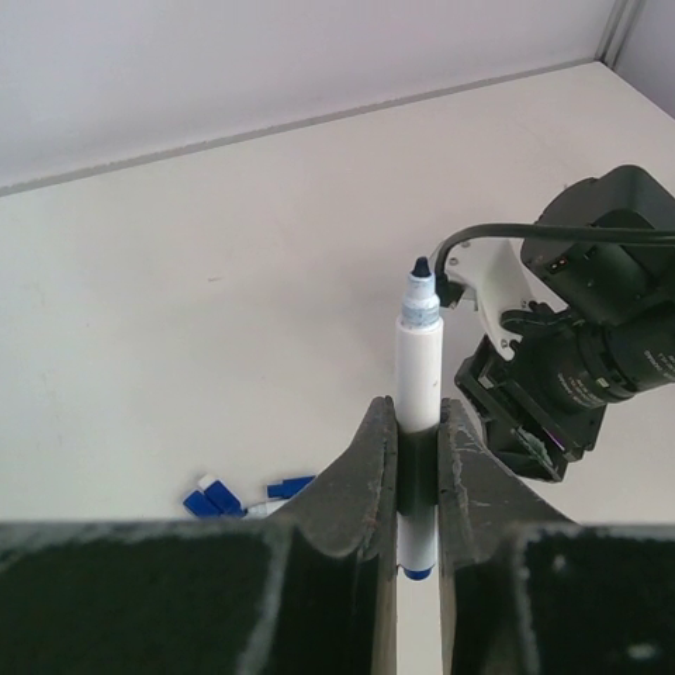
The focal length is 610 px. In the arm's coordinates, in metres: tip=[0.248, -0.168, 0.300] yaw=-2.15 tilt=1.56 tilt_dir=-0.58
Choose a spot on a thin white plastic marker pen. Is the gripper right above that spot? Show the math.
Thin white plastic marker pen: at (418, 324)
Spot straight below the gripper: (356, 657)
Error right in the picture ≈ -0.006 m (as if seen from straight overhead; perspective puts the point's pixel right of the landing spot)
Error up in the picture ≈ -0.007 m (as if seen from straight overhead; perspective puts the point's pixel above the landing spot)
Picture right, in the arm's axes = (cos(yaw), sin(yaw)) = (cos(-2.15), sin(-2.15)) = (-0.547, -0.837)
Picture up, in the arm's axes = (-sin(yaw), cos(yaw)) = (0.837, -0.547)
Move = error right × picture right + error up × picture up = -0.006 × (-0.547, -0.837) + (-0.007) × (0.837, -0.547) = (-0.003, 0.009) m
Target = tip + move = (0.248, -0.168) + (-0.003, 0.009) = (0.245, -0.159) m
Distance to move = √((-0.003)² + 0.009²) = 0.009 m
Lined up (within 0.02 m)? 0.009 < 0.02, so yes
